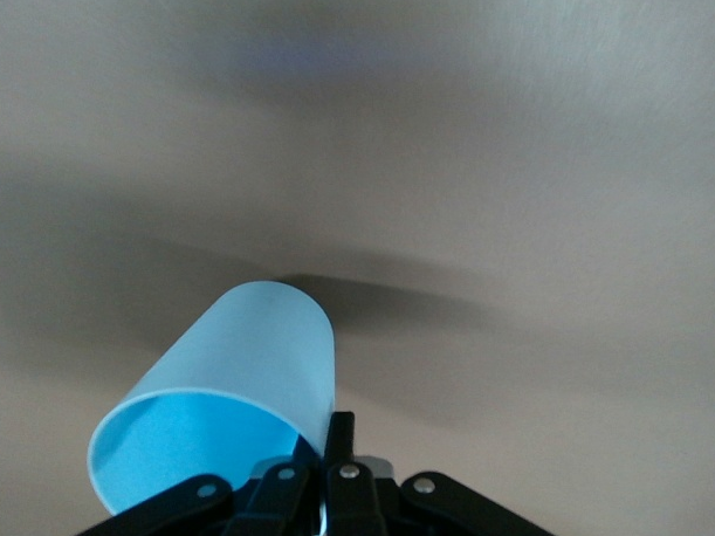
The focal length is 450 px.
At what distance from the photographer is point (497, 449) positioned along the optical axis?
23.9 centimetres

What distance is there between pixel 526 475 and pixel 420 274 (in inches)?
5.39

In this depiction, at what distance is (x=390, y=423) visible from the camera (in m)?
0.241

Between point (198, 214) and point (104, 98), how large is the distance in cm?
5.7

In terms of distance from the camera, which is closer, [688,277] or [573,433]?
[688,277]

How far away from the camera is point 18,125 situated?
19.1 cm

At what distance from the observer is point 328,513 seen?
9.6cm

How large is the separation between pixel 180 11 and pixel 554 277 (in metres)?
0.176

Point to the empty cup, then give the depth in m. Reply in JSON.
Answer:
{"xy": [234, 391], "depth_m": 0.133}

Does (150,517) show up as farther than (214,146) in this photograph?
No

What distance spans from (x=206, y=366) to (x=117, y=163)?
0.351ft

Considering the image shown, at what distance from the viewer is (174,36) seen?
16.5 cm

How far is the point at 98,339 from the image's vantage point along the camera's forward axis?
24.3 cm

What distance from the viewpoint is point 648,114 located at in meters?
0.154

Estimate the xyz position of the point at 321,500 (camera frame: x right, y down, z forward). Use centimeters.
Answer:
(-1.1, 6.9, 13.3)

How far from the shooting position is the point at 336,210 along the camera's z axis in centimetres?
18.8

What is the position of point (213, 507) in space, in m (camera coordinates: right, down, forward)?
(-0.033, 0.056, 0.104)
